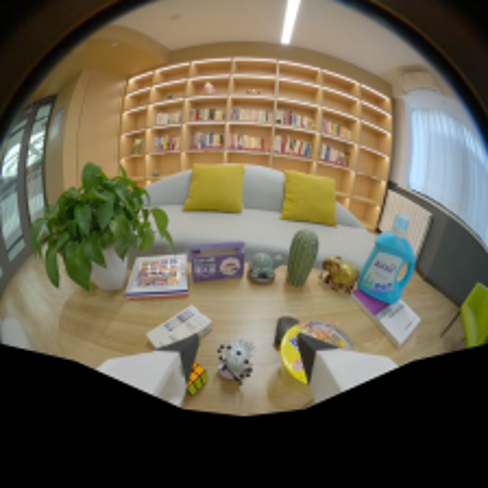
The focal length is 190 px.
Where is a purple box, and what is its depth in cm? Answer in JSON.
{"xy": [218, 262], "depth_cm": 55.1}
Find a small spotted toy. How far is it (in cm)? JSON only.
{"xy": [234, 360], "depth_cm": 25.9}
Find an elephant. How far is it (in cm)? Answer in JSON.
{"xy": [262, 264], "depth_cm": 55.9}
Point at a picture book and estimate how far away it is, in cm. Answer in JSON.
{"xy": [157, 275], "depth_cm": 53.4}
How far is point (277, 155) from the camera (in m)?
2.154
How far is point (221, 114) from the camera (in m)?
2.108
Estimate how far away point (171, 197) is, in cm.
139.6
